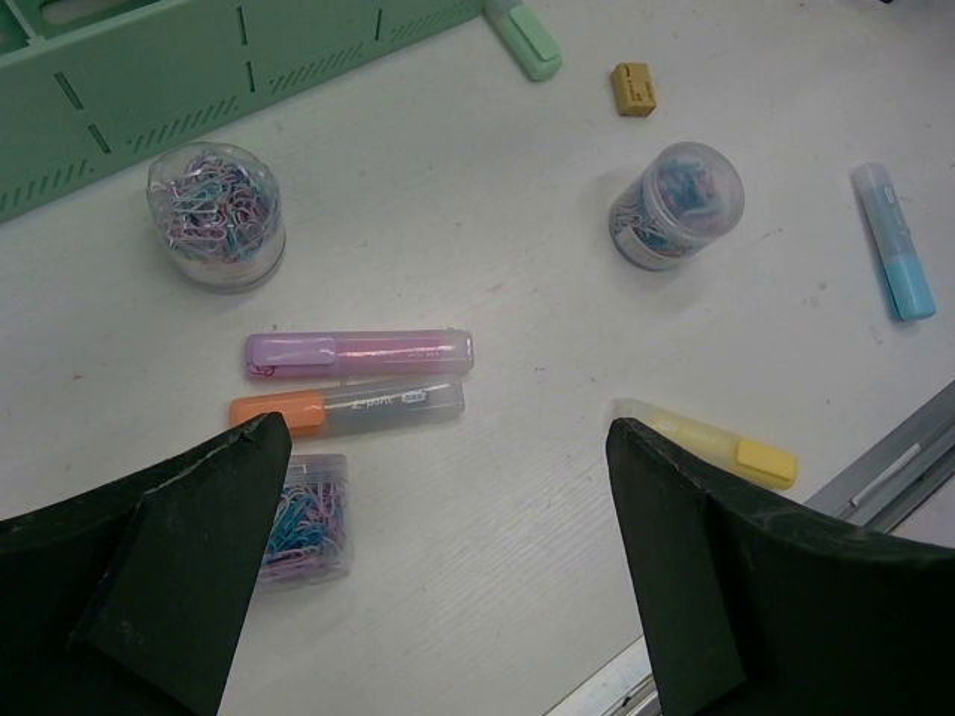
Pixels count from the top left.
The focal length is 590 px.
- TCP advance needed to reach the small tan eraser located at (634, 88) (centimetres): 30
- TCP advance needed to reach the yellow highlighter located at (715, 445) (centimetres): 10
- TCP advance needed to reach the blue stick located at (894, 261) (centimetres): 23
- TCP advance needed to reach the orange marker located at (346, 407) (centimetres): 9
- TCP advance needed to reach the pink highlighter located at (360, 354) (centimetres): 11
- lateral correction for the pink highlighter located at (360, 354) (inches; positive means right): -2
